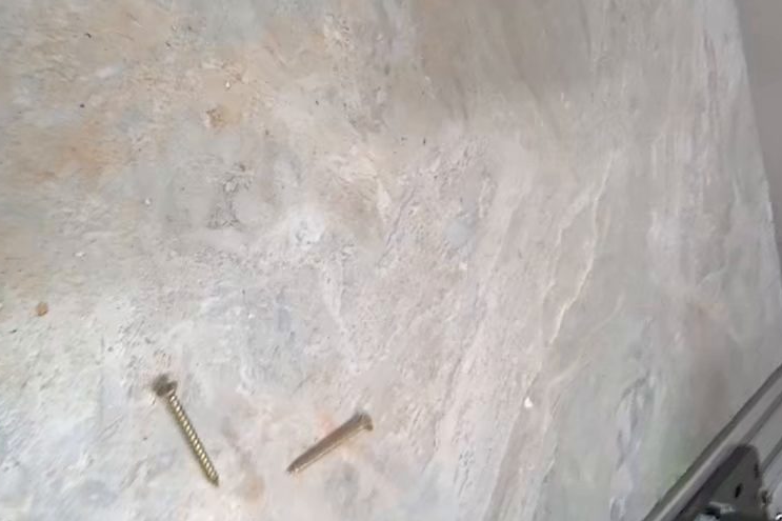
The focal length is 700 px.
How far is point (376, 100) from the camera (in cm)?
31.0
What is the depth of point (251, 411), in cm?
25.4
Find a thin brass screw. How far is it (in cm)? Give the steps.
Pixel: (164, 384)
Edge pixels: (159, 377), (218, 476)
Apparent size = √((218 − 159)² + (476 − 377)²) = 115 px
Real size ≈ 3.9 cm
Distance = focal length × real size ÷ apparent size = 700 × 3.9 ÷ 115 = 23.7 cm
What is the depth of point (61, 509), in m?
0.209
